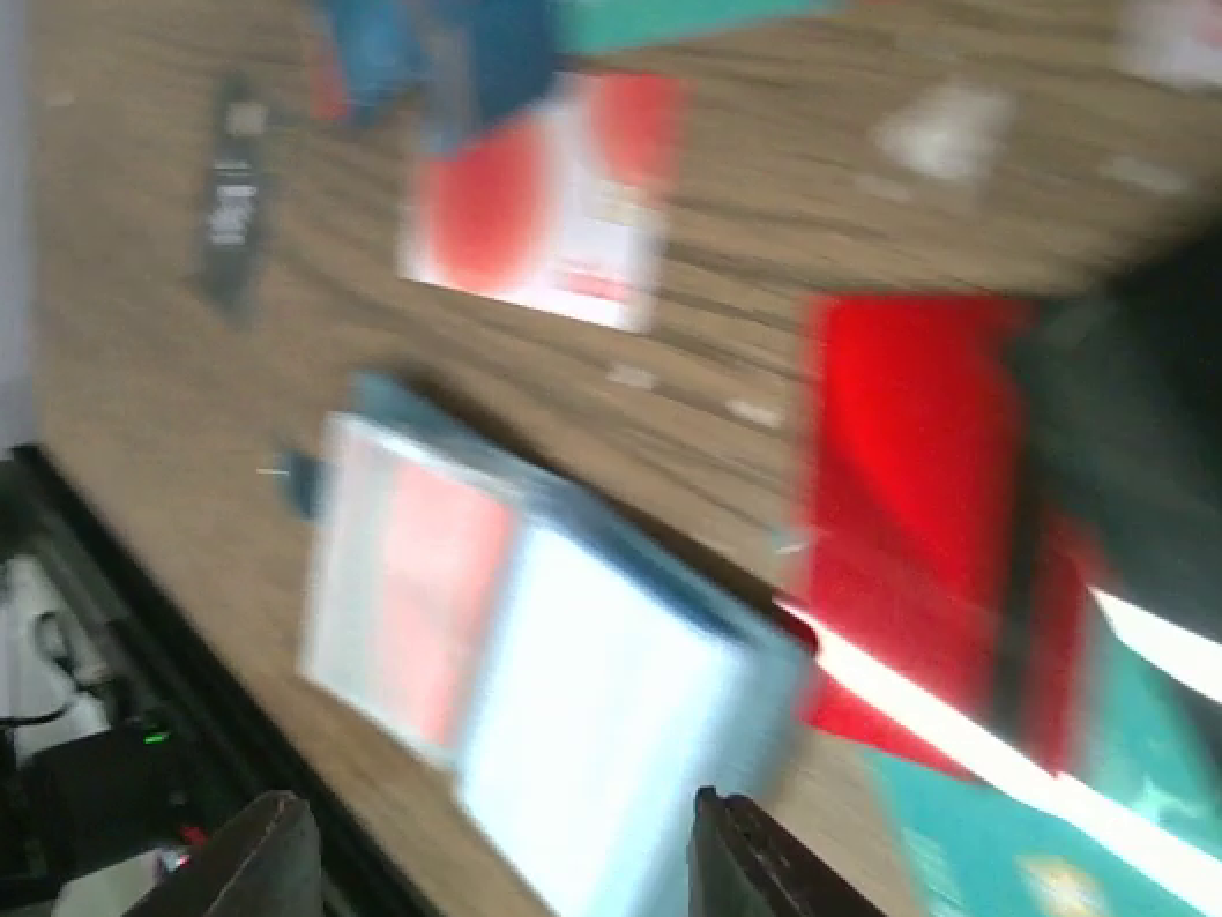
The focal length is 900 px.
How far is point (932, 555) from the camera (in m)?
0.161
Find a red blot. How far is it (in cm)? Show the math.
Pixel: (486, 197)
Endpoints: (479, 142), (494, 291)
Size in the image = sqrt((494 - 479)**2 + (291 - 142)**2) = 150 px
True size ~ 3.8 cm
Distance from the camera = focal length * true size / size in the image = 900 * 3.8 / 150 = 22.8 cm
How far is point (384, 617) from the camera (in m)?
0.267
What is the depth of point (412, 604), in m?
0.258
